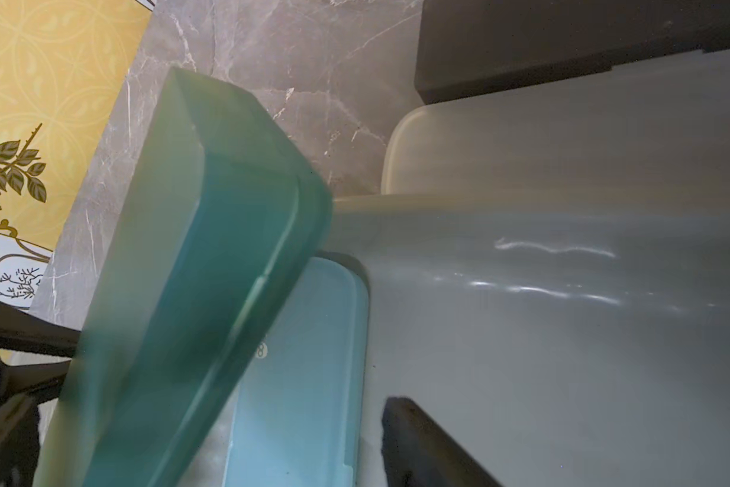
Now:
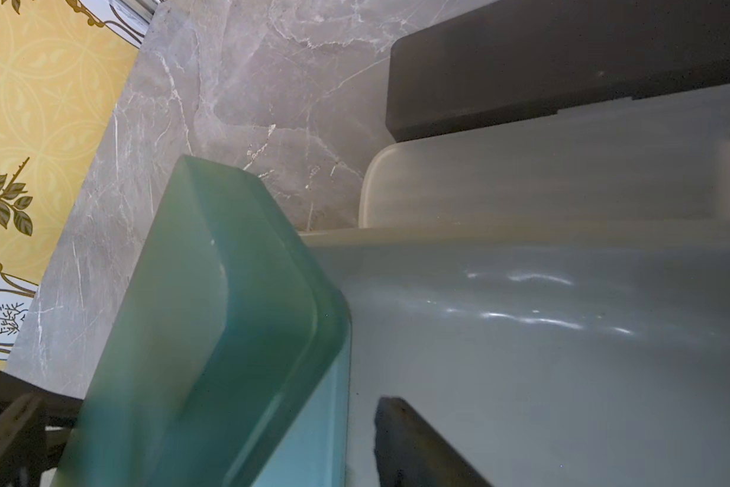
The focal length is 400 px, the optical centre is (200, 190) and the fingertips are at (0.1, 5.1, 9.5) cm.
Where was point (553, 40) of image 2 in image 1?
out of view
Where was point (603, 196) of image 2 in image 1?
[657, 162]
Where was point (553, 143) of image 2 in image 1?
[603, 104]
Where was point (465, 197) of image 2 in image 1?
[499, 164]
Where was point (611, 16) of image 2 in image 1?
out of view
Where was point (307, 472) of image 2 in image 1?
[320, 441]
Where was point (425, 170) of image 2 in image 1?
[456, 134]
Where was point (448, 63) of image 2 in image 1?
[487, 14]
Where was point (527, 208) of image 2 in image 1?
[568, 175]
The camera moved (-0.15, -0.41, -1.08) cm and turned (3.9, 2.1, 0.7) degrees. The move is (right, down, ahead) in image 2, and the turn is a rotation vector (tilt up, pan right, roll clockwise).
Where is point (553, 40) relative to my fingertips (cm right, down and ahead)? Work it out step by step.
Match in image 1: out of view, so can't triangulate
Depth ≈ 20.4 cm
Right of the camera ≈ 18.1 cm
Down from the camera ≈ -7.2 cm
From the fingertips = (right, down, depth) − fingertips = (18.1, -7.2, 20.4) − (0.1, 5.1, 9.5) = (18.0, -12.3, 10.9) cm
Between the fingers? no
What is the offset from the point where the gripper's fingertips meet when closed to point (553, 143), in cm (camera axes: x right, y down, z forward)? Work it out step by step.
Match in image 1: (603, 104)
Lens distortion: small, but non-square pixels can throw off triangulation
Depth ≈ 19.4 cm
Right of the camera ≈ 17.2 cm
Down from the camera ≈ -2.1 cm
From the fingertips = (right, down, depth) − fingertips = (17.2, -2.1, 19.4) − (0.1, 5.1, 9.5) = (17.1, -7.2, 9.9) cm
Between the fingers? no
